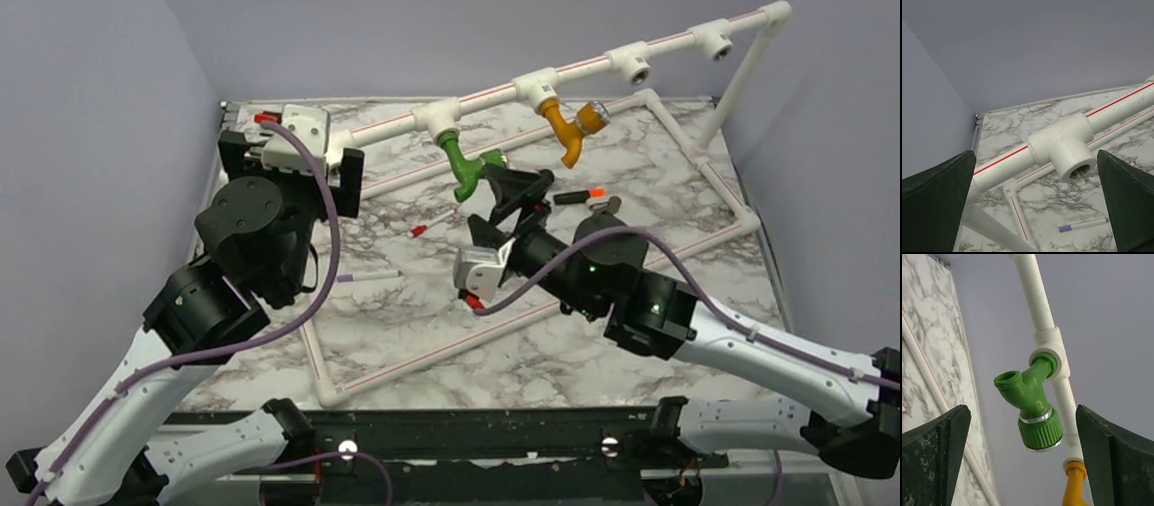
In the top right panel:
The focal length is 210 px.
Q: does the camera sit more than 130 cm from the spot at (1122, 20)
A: No
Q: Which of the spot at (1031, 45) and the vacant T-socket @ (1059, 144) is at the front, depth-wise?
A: vacant T-socket @ (1059, 144)
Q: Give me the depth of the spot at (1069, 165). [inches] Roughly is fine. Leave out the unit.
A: 7
